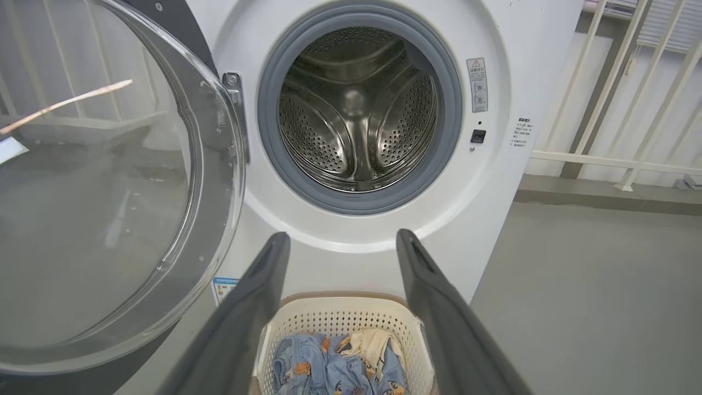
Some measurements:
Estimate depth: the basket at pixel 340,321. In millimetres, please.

I'd say 545 millimetres.

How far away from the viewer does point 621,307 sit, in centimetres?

Point 621,307 sits about 72.5 centimetres away.

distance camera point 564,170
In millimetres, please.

About 1422 millimetres from the camera.

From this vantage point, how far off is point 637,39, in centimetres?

About 95.4 centimetres.

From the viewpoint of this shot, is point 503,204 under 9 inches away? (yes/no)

No

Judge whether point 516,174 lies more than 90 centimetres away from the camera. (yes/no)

No

